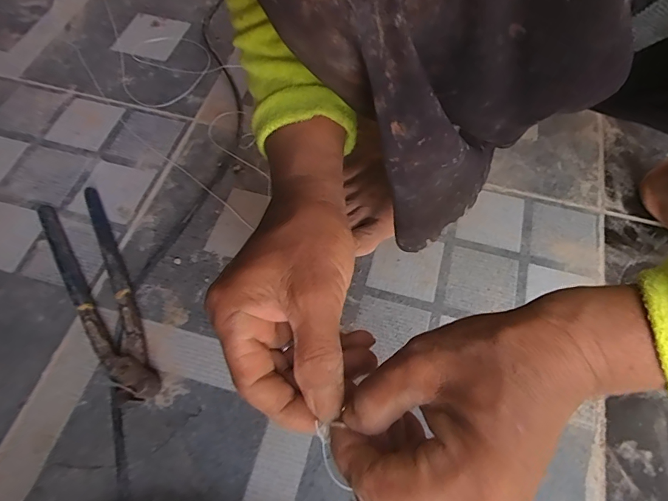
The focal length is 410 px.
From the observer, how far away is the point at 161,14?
0.61 metres

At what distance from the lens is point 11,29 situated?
0.59 m

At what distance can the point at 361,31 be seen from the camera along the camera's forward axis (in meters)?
0.12

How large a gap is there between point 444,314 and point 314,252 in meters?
0.24

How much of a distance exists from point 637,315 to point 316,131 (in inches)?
7.51

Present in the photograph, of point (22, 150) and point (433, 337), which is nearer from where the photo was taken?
point (433, 337)

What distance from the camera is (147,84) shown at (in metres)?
0.55

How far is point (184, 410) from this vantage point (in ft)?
1.24

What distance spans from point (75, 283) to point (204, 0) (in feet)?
1.49

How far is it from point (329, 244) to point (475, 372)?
9.2 cm

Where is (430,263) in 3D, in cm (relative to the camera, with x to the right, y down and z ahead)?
(10.4, 1.4, 43.3)

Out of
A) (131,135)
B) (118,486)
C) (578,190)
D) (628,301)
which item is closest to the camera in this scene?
(628,301)

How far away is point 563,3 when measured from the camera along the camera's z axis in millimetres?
117

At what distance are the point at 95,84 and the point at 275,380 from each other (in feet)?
1.73

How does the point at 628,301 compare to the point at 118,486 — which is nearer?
the point at 628,301

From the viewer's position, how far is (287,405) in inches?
8.02

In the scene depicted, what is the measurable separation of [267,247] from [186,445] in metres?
0.24

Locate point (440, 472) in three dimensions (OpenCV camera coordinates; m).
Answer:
(0.040, 0.082, 0.151)

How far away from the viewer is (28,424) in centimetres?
37.4

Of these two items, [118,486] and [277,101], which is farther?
[118,486]

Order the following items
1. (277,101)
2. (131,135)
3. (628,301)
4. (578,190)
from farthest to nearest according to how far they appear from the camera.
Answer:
(131,135) > (578,190) > (277,101) > (628,301)

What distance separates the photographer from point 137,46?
578mm

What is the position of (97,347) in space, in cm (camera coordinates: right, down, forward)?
(-21.3, 8.8, 39.0)
